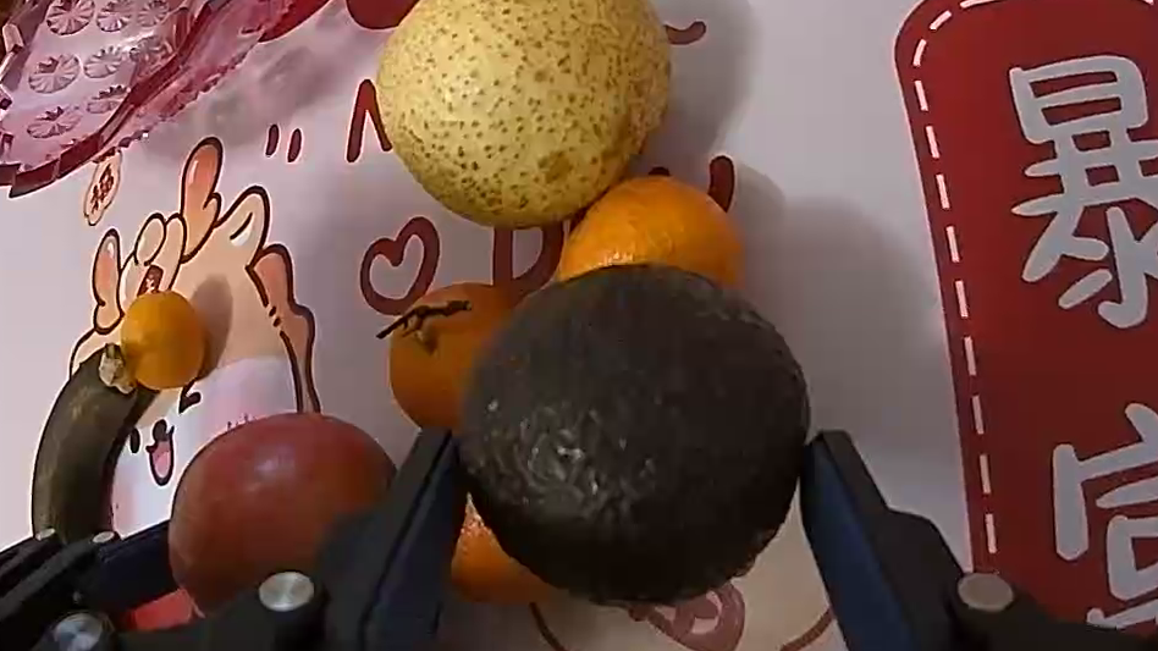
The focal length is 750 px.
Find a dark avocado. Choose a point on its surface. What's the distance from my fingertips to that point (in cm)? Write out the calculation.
Where the fingertips would meet: at (636, 457), depth ≈ 12.9 cm
Dark avocado: at (638, 415), depth ≈ 10.1 cm
Ahead = object depth - fingertip depth = 10.1 - 12.9 = -2.8 cm
Right of the fingertips ≈ 0.0 cm
Down from the fingertips ≈ -1.4 cm
Distance = √(ahead² + right² + down²) = √((-2.8)² + 0.0² + (-1.4)²) = 3.1 cm
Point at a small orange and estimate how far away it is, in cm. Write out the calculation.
Pixel: (644, 218)
Edges: (574, 226), (736, 232)
Size in pixels = √((736 - 574)² + (232 - 226)²) = 162 px
Real size ≈ 3.4 cm
Depth = focal length · real size / size in pixels = 750 · 3.4 / 162 = 15.7 cm
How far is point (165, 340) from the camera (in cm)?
21.7
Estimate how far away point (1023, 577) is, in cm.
13.4
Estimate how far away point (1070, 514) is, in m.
0.134
